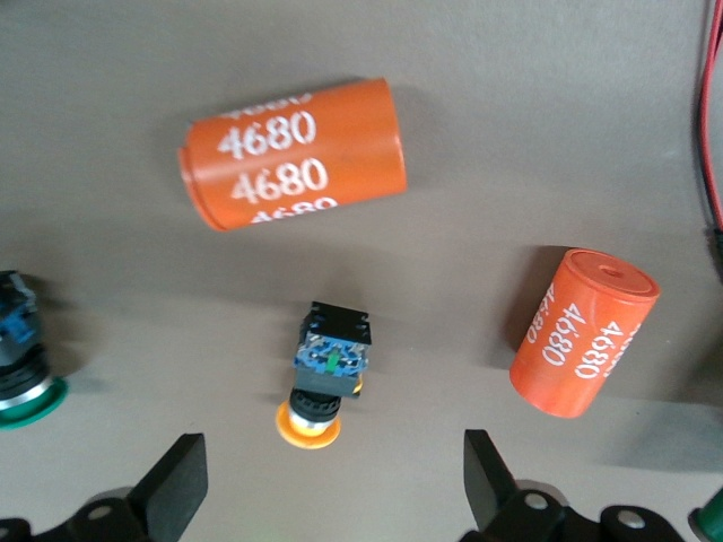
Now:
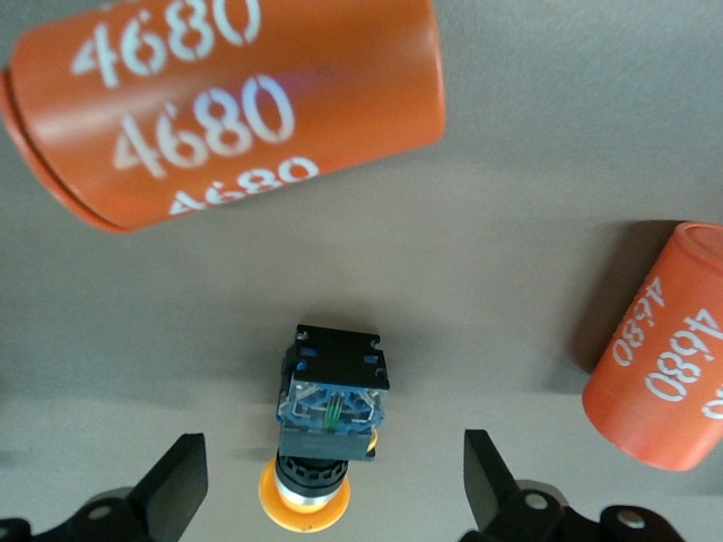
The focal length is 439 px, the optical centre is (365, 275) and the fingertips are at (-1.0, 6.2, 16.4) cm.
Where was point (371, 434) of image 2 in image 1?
[357, 378]
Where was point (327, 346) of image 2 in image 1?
[332, 314]
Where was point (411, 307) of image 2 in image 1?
[390, 294]
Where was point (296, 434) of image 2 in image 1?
[307, 372]
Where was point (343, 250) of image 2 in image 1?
[348, 251]
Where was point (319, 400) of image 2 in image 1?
[324, 349]
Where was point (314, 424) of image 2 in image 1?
[320, 366]
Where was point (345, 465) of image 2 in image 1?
[338, 401]
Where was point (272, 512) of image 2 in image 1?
[285, 432]
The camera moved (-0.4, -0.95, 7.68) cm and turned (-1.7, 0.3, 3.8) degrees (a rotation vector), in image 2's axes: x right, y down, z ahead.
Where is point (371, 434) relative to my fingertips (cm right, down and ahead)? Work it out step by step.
Match in image 1: (357, 378)
Lens distortion: small
Without the rotation = (357, 378) rotated by (1.7, -0.3, -3.8) degrees = (361, 365)
Disparity in y = 365 − 434 = -69 px
Pixels from centre = 365 − 275 = 90 px
Depth = (focal length × move down − pixels from centre × move ahead) / disparity = (439 × (-0.95) − 90 × 7.68) / (-69) = (-417.05 − 691.2) / (-69) = -1108.25 / (-69) = 16.1 cm
Right of the camera = (x − centre x) × depth / focal length = (371 − 365) × 16.1 / 439 = 0.2 cm
Down from the camera = (y − centre y) × depth / focal length = (434 − 275) × 16.1 / 439 = 5.8 cm
Offset = (right, down, depth) − fingertips = (0.2, 5.8, 16.1) − (-1.0, 6.2, 16.4) = (1.2, -0.4, -0.3) cm
Between the fingers? yes
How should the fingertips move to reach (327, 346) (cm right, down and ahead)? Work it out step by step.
Match in image 1: (332, 314)
Lens distortion: small
Without the rotation = (332, 314) rotated by (1.7, -0.3, -3.8) degrees = (332, 303)
Disparity in y = 303 − 346 = -43 px
Pixels from centre = 303 − 275 = 28 px
Depth = (focal length × move down − pixels from centre × move ahead) / disparity = (439 × (-0.95) − 28 × 7.68) / (-43) = (-417.05 − 215.04) / (-43) = -632.09 / (-43) = 14.7 cm
Right of the camera = (x − centre x) × depth / focal length = (327 − 365) × 14.7 / 439 = -1.3 cm
Down from the camera = (y − centre y) × depth / focal length = (346 − 275) × 14.7 / 439 = 2.4 cm
Offset = (right, down, depth) − fingertips = (-1.3, 2.4, 14.7) − (-1.0, 6.2, 16.4) = (-0.3, -3.8, -1.7) cm
Between the fingers? no
